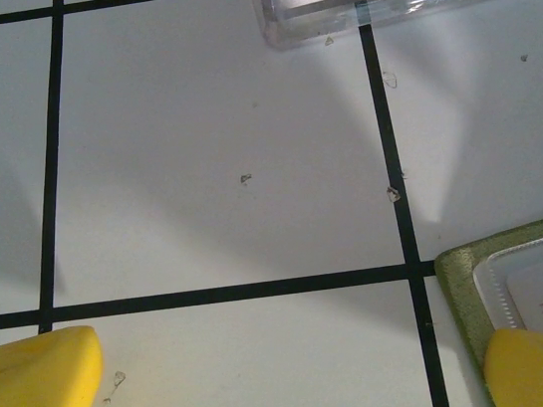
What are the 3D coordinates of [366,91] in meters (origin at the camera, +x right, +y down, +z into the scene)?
(0.028, -0.033, 0.115)

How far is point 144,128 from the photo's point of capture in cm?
12.0

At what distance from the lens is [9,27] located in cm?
13.6

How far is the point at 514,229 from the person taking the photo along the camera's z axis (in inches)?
3.94

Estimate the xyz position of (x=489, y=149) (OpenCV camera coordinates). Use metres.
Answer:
(0.061, -0.015, 0.107)

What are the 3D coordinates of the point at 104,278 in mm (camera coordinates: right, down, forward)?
(-46, 20, 110)

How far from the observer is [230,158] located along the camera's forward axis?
11.4cm

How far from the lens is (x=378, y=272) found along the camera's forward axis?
0.102 metres

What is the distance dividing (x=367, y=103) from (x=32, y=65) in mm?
108

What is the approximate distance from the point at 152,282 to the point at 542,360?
0.092 meters

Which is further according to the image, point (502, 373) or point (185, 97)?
point (185, 97)

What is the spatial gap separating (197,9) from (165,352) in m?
0.106

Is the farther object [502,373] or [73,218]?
[73,218]

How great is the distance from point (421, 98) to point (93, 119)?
99 mm

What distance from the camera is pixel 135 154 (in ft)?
0.388

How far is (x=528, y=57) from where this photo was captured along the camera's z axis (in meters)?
0.112

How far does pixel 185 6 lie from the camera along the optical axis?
13.0 centimetres

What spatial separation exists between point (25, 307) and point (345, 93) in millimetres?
108

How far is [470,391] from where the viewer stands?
92 mm
